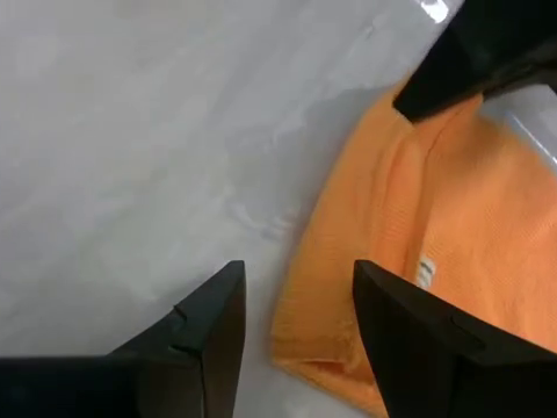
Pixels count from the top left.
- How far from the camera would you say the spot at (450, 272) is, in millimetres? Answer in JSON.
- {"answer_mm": 165}
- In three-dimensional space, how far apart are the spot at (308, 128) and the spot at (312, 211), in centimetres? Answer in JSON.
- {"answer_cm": 3.9}
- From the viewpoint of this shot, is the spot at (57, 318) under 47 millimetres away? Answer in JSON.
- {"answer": false}
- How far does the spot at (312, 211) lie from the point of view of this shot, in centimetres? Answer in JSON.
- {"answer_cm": 15.3}
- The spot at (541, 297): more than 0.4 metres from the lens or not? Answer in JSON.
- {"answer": false}
